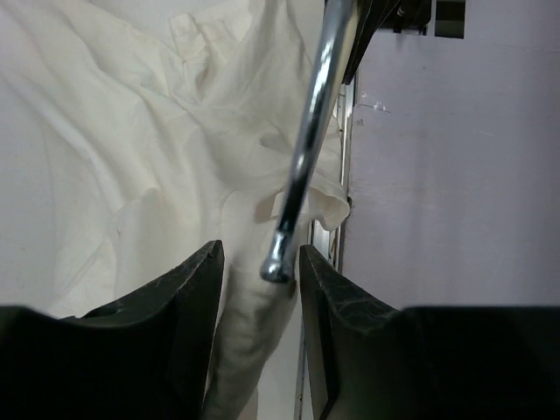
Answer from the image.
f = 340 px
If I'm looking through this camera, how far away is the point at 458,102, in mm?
The depth is 408 mm.
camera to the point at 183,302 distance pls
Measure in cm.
It's 8.6 cm away.
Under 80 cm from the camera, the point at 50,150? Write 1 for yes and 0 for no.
1
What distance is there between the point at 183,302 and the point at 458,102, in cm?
It's about 43.3 cm.
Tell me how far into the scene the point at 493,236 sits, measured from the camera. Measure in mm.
The depth is 401 mm.
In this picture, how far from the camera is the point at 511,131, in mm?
Roughly 406 mm from the viewpoint.
